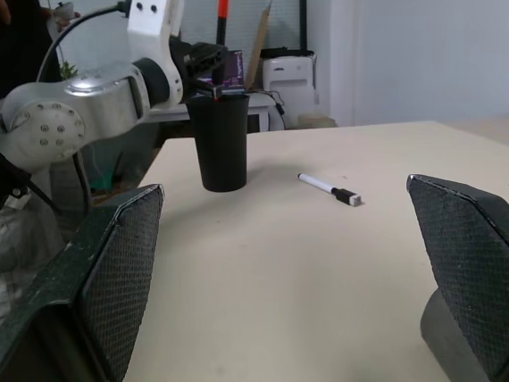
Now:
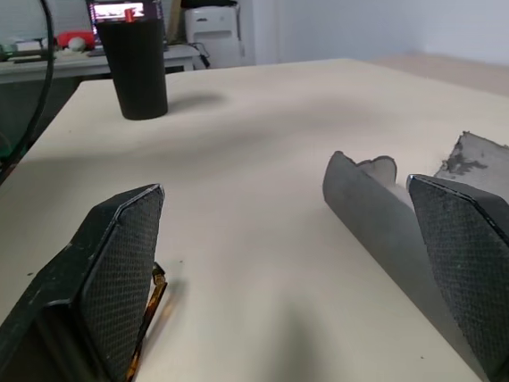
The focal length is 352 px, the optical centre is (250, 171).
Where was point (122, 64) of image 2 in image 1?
[206, 140]
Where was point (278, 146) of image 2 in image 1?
[362, 244]
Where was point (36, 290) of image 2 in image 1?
on the gripper
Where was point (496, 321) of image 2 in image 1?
on the gripper
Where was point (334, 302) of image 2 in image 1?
out of view
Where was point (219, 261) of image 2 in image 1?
out of view
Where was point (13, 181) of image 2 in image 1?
hidden
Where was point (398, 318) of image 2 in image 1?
out of view
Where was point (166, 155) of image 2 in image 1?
[244, 244]
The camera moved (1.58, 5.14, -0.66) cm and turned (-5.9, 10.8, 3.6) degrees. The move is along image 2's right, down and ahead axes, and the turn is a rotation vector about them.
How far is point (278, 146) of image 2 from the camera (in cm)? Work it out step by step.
In image 1: (362, 244)
Lens distortion: small
Without the rotation = (362, 244) rotated by (5.9, -10.8, -3.6) degrees = (294, 200)
Parallax in y = 200 - 146 = 54 px
Pixels from centre = 200 - 171 = 29 px
Depth = (focal length × move down - pixels from centre × move ahead) / parallax = (352 × 5.14 - 29 × (-0.66)) / 54 = (1809.28 - (-19.14)) / 54 = 1828.42 / 54 = 33.9 cm
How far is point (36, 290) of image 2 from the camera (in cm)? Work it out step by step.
In image 1: it moves with the camera, so can't triangulate
Estimated depth ≈ 5.6 cm
